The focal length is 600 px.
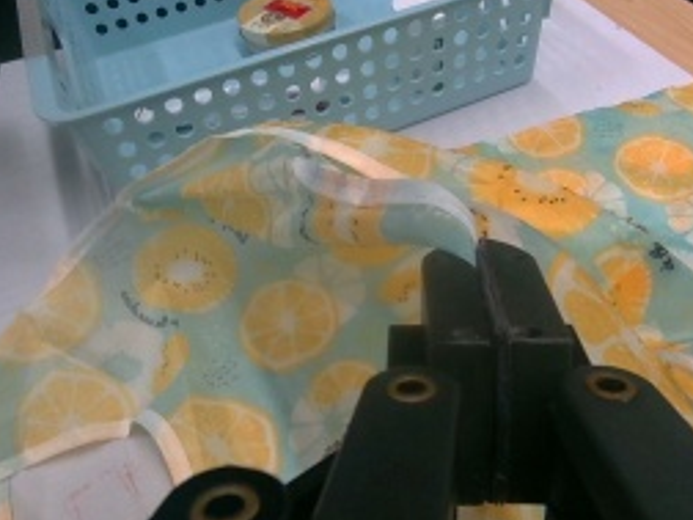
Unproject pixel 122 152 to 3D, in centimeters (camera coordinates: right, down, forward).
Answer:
(-11.1, -5.4, 31.6)

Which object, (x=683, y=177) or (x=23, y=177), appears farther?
(x=23, y=177)

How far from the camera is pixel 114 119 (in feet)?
0.983

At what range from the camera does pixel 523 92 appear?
0.388 m

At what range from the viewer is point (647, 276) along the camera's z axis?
0.265 metres

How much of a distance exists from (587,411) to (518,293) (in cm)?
2.8

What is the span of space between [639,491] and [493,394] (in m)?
0.029

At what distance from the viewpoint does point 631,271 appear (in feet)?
0.878

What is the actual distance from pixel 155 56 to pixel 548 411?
1.507ft

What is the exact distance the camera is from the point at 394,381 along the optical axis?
74 mm

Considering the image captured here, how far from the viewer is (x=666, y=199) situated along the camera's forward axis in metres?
0.307

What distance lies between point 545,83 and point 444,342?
0.358 m

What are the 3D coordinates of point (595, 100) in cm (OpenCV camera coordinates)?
(16.3, -10.5, 37.5)

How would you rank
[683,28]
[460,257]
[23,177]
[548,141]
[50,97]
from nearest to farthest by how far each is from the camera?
1. [460,257]
2. [50,97]
3. [548,141]
4. [23,177]
5. [683,28]

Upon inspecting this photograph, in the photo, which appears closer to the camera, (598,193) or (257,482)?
(257,482)

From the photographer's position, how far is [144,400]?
0.277 m

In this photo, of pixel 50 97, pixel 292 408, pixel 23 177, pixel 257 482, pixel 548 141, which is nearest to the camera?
pixel 257 482

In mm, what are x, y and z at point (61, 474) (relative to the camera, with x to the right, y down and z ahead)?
(-119, 91, 268)

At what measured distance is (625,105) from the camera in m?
0.351

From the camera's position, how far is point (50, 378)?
11.05 inches

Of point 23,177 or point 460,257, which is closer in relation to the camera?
point 460,257

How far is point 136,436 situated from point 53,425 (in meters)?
0.036
